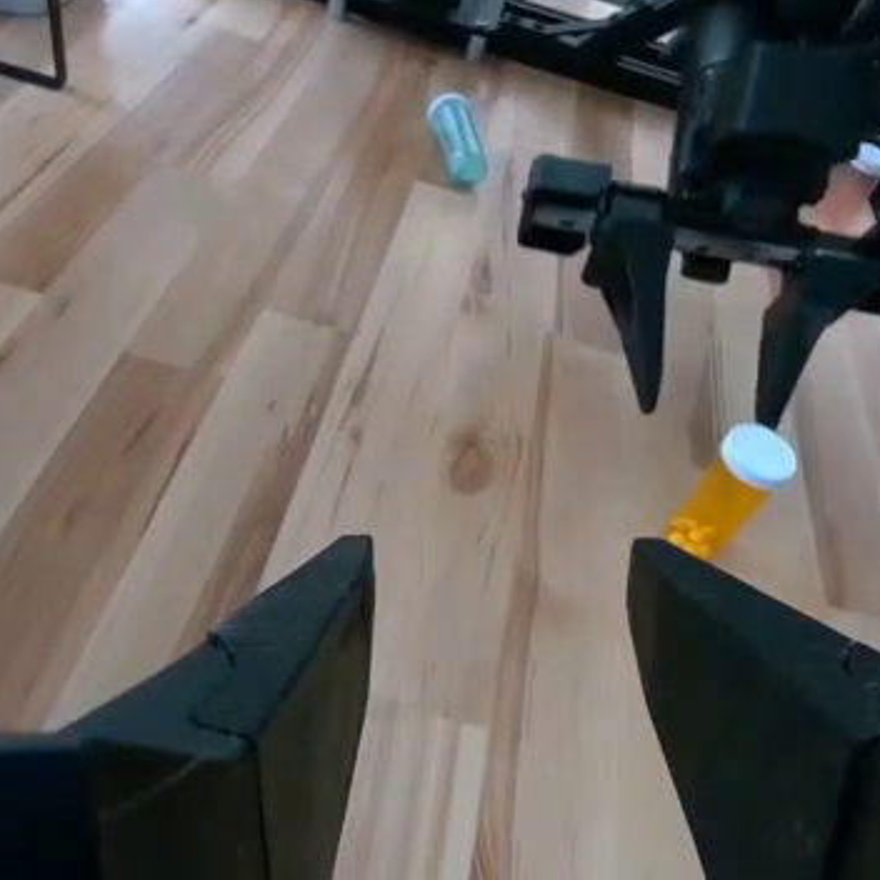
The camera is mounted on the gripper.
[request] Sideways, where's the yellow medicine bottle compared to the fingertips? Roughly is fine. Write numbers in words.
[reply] Right four inches.
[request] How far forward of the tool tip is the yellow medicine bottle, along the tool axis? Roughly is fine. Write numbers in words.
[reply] Seven inches.
